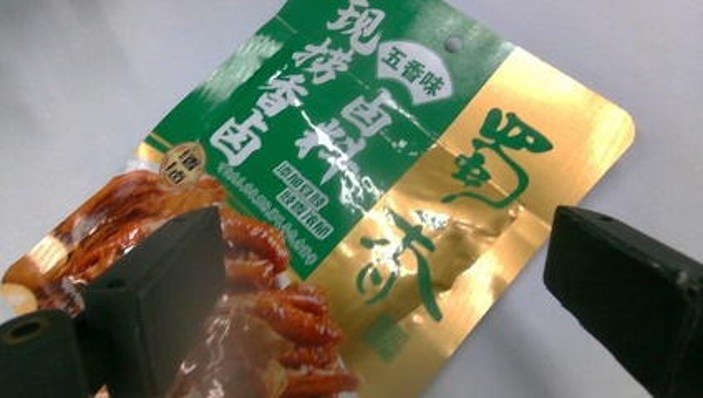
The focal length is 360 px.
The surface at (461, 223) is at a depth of 0.14 meters.
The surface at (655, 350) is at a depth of 0.06 meters.
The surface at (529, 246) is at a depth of 0.14 meters.
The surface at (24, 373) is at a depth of 0.05 meters.
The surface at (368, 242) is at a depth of 0.14 meters.
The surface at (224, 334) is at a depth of 0.14 meters.
